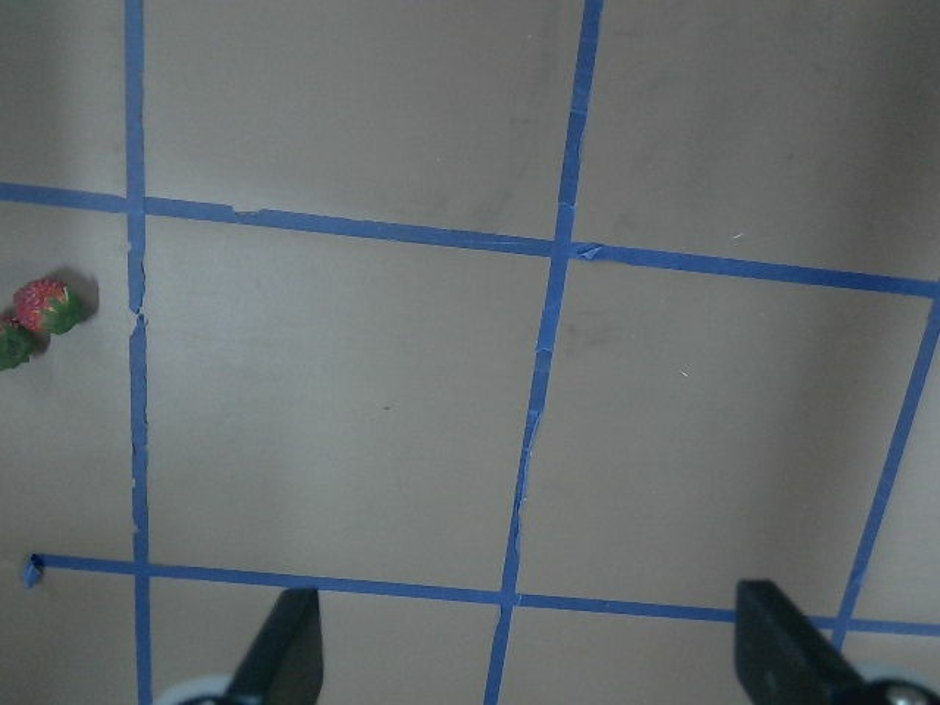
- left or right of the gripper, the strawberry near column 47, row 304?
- Left, I think.
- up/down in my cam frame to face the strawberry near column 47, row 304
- Up, in its own frame.
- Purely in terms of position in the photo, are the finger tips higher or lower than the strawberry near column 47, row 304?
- The finger tips are lower in the photo.
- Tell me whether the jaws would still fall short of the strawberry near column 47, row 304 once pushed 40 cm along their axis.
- no
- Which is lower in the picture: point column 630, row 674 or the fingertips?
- Point column 630, row 674 is lower in the picture.
